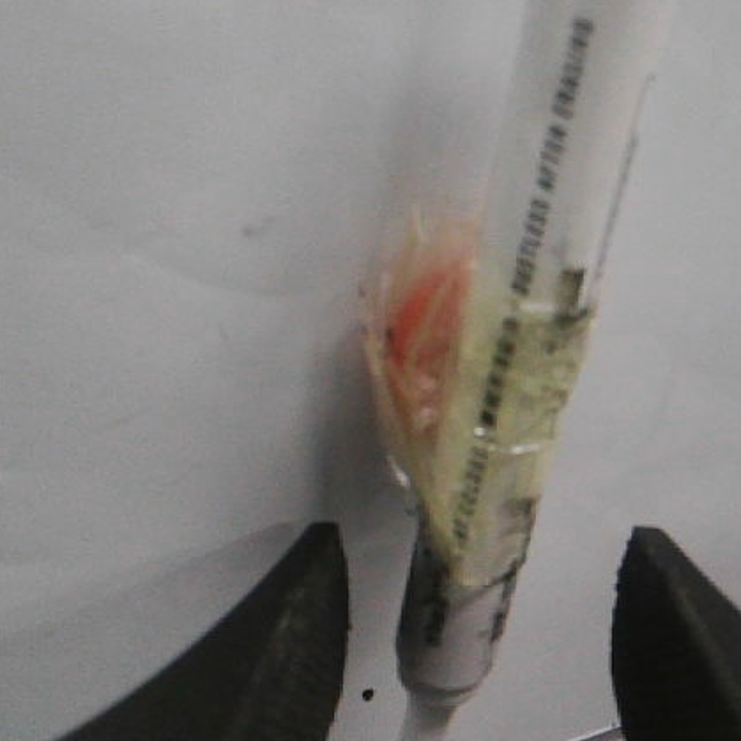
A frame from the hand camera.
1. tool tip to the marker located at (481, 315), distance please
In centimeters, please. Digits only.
3.8
